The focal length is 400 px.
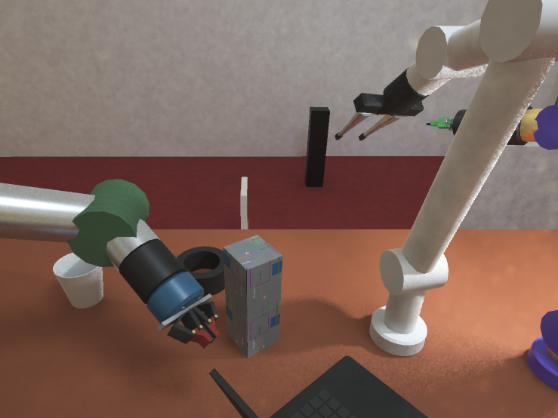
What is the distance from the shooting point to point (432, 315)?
2.596ft

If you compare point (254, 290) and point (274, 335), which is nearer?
point (254, 290)

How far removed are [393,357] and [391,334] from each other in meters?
0.04

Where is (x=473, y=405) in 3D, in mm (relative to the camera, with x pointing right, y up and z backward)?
(301, -305, -621)

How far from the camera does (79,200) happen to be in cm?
53.5

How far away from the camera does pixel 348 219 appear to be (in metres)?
2.83

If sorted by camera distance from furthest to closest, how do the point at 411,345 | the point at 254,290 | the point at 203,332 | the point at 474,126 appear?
the point at 411,345 > the point at 254,290 > the point at 203,332 > the point at 474,126

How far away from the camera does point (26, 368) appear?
2.123 ft

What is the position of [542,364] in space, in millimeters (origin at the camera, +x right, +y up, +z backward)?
(428, -254, -655)

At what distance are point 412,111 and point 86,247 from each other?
598 mm

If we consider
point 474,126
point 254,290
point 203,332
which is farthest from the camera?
point 254,290

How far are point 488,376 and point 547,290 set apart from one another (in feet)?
1.06

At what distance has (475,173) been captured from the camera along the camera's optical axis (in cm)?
49.3

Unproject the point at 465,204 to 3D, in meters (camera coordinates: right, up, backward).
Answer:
(0.245, 0.005, -0.529)

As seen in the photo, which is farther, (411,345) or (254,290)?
(411,345)

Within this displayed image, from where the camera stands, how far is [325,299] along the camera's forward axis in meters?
0.82

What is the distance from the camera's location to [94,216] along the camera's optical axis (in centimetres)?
52.1

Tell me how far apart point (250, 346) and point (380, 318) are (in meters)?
0.24

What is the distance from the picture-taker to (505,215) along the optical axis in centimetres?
251.4

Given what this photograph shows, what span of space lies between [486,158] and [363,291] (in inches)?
17.39

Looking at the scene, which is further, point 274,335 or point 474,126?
point 274,335

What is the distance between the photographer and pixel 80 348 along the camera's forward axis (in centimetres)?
68.6

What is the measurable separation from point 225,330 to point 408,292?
334mm
